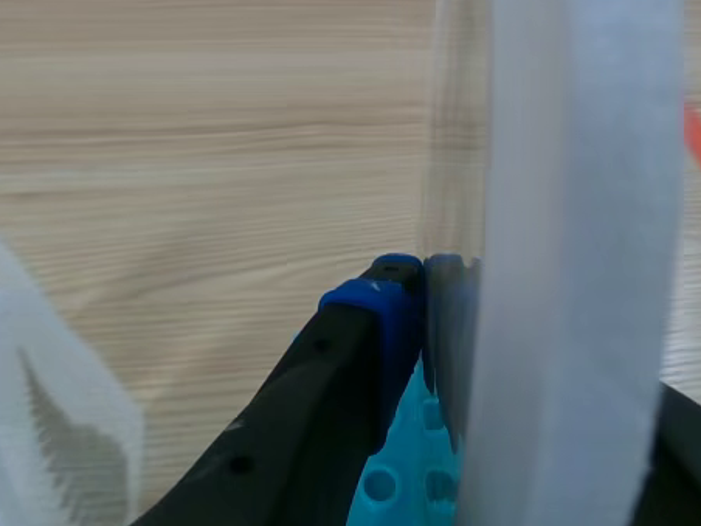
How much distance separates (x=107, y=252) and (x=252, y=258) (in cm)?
5.9

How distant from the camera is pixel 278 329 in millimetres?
239

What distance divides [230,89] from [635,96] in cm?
29.4

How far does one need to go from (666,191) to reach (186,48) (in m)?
0.335

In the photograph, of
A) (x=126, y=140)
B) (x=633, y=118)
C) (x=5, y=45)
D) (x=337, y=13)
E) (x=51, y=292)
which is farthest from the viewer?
(x=337, y=13)

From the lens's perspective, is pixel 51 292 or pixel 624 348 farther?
pixel 51 292

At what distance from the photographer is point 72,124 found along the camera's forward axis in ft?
1.004

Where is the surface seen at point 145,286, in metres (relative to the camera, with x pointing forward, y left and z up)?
(0.249, 0.082, -0.009)

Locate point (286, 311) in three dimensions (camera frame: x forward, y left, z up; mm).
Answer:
(244, 25, -19)

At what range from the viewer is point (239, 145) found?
0.990 feet

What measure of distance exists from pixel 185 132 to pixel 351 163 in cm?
8.4

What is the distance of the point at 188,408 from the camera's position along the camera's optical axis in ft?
0.717

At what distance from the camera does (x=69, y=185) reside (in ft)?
0.922

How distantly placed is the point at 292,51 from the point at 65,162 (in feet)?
0.453

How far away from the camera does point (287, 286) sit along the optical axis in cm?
25.2

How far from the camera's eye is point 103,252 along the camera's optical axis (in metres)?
0.259

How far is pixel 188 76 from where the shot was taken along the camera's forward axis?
33.3cm

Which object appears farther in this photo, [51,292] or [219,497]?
[51,292]

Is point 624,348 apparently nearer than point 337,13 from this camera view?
Yes

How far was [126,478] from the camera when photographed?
0.653 feet

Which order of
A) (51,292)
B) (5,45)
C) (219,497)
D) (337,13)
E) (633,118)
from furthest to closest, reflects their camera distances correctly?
(337,13)
(5,45)
(51,292)
(219,497)
(633,118)

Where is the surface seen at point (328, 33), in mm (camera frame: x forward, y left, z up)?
(365, 13, 138)

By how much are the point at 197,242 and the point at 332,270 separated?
2.32 inches
